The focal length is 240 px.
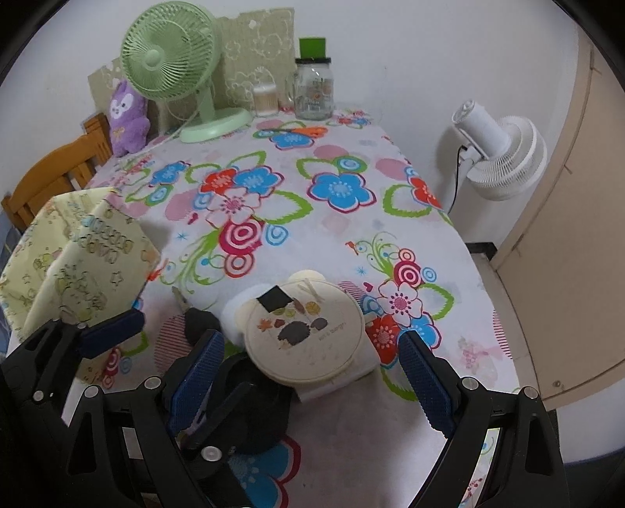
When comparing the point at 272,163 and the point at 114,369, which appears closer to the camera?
the point at 114,369

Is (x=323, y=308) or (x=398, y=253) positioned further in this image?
(x=398, y=253)

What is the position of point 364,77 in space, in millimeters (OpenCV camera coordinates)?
(138, -485, 461)

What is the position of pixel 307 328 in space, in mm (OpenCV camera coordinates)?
(-2, 36, 140)

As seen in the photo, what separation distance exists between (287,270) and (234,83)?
54.8 cm

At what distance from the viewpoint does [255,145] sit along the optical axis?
0.365 metres

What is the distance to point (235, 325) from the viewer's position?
15.9cm

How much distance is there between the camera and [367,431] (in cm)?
13.0

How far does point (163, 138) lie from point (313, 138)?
1.298 ft

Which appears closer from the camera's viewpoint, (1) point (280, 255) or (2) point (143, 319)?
(2) point (143, 319)

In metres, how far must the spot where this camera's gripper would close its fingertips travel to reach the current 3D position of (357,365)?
0.034

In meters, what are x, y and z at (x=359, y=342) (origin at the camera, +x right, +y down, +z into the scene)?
(0.028, 0.042, 0.131)

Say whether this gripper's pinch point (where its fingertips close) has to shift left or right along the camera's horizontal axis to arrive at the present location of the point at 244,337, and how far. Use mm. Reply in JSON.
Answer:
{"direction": "left", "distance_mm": 42}

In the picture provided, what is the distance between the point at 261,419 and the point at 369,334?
0.322 ft

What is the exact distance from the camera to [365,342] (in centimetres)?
14.0

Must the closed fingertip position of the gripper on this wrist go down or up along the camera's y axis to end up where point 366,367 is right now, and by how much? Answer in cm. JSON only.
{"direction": "down", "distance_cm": 2.3}

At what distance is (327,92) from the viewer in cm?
38.7

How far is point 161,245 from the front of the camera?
234 mm

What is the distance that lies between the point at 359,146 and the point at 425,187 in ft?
0.440

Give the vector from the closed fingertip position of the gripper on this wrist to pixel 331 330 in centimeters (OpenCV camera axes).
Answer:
(1.1, 0.0, 0.8)

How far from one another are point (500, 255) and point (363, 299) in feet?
4.163

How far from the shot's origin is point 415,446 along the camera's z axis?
11.9 centimetres

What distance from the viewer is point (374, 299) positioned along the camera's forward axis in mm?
191

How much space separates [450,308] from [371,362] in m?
0.100

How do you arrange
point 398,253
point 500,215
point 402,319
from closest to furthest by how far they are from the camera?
point 402,319 → point 398,253 → point 500,215

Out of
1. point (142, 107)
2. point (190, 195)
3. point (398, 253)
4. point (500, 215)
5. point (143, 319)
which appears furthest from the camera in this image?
point (500, 215)

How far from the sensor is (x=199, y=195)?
284 millimetres
